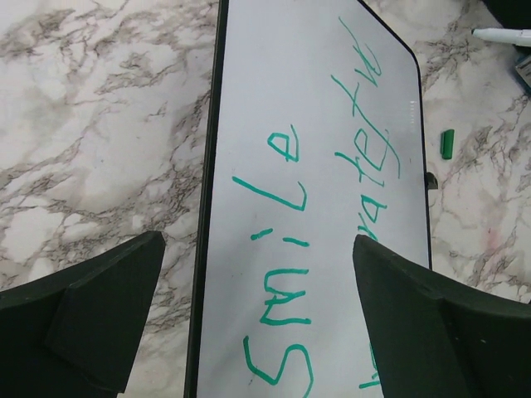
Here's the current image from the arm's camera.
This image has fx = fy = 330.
Q: Swinging the camera to the left, is the white marker at [518, 37] lost from view earlier or later than the middle of the current shot?
A: earlier B: later
A: A
Q: In a 1x2 grid whose cells are indexed by decreasing x, which cell contains the white marker at [518, 37], column 0 or column 1?
A: column 0 B: column 1
A: A
